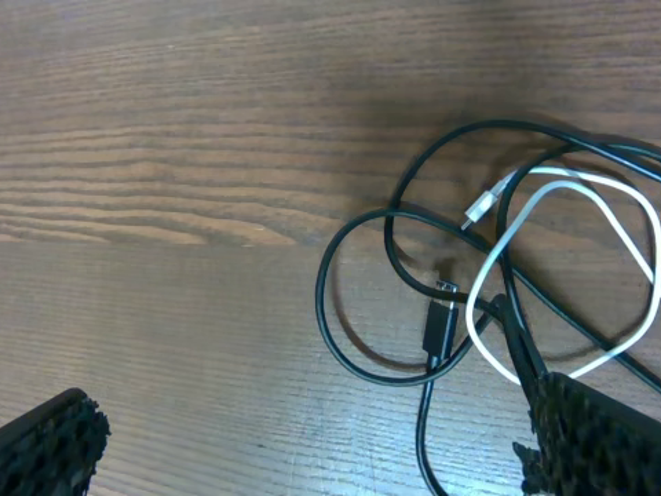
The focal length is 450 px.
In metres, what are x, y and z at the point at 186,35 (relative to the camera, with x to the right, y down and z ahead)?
(-0.097, -0.143, 0.296)

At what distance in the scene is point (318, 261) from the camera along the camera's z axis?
0.261m

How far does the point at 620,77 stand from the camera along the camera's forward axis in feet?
0.761

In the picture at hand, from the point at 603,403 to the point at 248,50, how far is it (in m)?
0.275

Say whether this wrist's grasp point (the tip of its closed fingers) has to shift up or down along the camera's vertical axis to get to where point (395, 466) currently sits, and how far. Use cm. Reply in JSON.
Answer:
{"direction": "down", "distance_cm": 8.4}

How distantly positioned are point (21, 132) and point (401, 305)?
30.6 cm

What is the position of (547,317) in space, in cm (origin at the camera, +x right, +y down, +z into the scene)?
(11.0, 3.5, 23.1)

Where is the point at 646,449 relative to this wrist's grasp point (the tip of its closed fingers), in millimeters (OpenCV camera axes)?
(50, -5, -30)

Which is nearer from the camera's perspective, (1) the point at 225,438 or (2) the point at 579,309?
(2) the point at 579,309

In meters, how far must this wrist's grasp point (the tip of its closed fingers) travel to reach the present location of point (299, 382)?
0.169

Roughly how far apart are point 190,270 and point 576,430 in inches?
9.46

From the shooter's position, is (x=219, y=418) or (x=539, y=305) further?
(x=219, y=418)

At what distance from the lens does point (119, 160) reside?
11.82 inches

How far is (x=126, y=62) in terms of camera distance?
1.003ft

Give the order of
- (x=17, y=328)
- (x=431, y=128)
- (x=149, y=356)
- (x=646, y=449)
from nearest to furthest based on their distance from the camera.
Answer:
1. (x=646, y=449)
2. (x=431, y=128)
3. (x=149, y=356)
4. (x=17, y=328)

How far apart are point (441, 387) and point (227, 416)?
4.99 inches

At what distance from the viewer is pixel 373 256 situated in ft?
0.833

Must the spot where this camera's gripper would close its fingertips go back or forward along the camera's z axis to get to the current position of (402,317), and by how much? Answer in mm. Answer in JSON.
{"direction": "forward", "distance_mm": 152}

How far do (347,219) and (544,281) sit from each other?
108 mm

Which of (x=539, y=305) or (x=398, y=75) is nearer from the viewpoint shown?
(x=539, y=305)

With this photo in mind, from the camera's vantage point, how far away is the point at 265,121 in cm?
27.6

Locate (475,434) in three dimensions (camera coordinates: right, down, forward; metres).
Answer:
(0.075, 0.097, 0.234)

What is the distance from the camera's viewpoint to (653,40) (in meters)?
0.230

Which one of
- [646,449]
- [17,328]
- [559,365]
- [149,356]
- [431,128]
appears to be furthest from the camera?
[17,328]

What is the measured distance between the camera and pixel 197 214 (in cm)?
28.2

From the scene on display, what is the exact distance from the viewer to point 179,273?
0.282 meters

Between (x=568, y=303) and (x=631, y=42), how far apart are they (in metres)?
0.137
